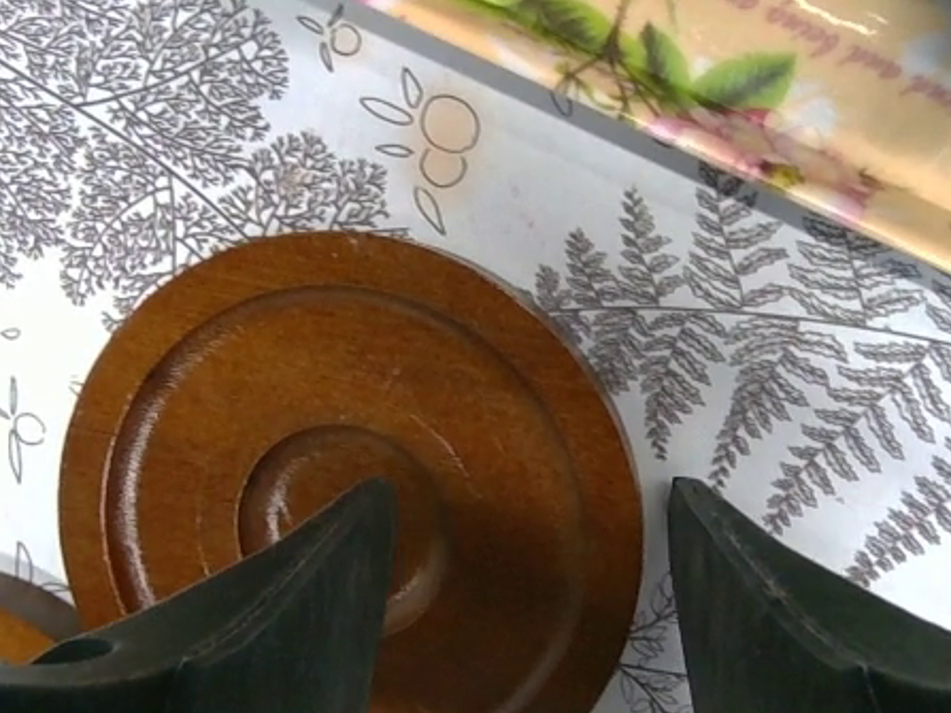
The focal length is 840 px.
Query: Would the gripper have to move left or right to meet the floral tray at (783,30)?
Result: right
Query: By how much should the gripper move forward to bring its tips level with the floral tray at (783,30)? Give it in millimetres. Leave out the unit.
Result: 53
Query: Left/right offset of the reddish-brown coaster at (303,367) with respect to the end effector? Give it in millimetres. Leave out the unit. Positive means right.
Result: -40
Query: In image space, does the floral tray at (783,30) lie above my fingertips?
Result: yes
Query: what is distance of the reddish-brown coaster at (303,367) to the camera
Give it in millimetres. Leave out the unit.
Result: 149
